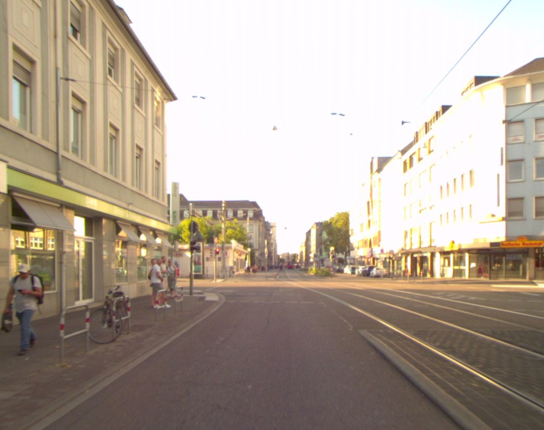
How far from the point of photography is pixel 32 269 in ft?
40.2

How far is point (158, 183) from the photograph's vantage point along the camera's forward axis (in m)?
23.6

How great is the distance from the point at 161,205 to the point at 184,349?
16.0m

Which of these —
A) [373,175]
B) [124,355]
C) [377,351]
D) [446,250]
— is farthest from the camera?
[373,175]

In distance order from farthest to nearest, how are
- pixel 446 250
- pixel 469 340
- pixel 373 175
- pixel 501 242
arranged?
pixel 373 175
pixel 446 250
pixel 501 242
pixel 469 340

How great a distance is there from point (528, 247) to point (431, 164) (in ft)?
62.2

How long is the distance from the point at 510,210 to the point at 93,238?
105ft

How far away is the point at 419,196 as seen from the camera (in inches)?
2074

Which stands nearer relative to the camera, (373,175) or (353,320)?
(353,320)

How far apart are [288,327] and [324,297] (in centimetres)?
890

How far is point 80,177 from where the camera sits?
14.3 metres

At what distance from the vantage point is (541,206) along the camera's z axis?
33488 millimetres

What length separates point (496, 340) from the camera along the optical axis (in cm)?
830

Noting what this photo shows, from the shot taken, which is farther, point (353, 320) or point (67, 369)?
point (353, 320)

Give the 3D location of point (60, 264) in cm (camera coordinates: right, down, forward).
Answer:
(-623, 150, 1249)

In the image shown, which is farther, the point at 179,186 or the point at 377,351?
the point at 179,186

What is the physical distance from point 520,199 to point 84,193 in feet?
107

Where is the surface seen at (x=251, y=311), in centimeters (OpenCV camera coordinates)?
(-71, 337, 1439)

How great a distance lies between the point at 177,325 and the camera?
11519mm

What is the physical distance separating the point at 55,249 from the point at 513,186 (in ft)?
111

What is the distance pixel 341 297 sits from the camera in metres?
19.5

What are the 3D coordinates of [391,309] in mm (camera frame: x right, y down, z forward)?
(4034, 3203, 13941)

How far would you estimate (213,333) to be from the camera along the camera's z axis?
10.1m
